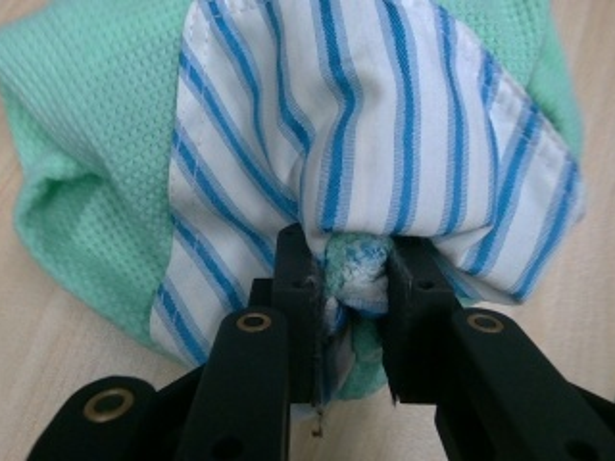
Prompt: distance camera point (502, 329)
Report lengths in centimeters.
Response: 7.0 centimeters

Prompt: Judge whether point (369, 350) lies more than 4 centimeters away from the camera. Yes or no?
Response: Yes

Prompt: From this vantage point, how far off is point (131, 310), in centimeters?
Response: 10.2 centimeters

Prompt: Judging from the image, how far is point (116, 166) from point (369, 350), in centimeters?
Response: 7.2 centimeters

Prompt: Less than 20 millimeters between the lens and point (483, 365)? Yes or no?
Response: No

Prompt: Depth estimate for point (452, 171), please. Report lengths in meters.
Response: 0.084 meters

